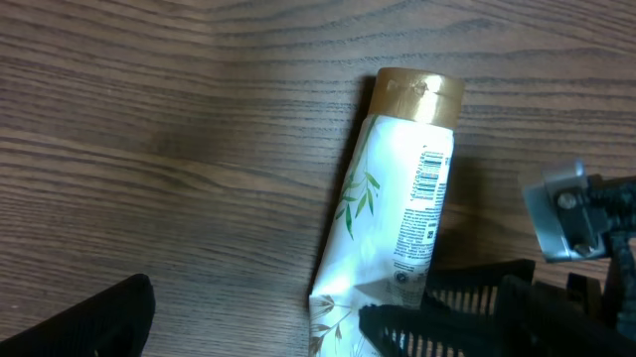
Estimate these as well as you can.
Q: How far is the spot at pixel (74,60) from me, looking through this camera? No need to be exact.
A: 183 millimetres
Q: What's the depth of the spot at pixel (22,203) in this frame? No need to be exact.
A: 194 millimetres
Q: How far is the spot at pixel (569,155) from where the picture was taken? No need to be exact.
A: 225 millimetres
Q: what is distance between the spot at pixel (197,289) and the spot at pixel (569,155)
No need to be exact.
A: 274 millimetres
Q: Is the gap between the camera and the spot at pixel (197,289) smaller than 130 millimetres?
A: nope
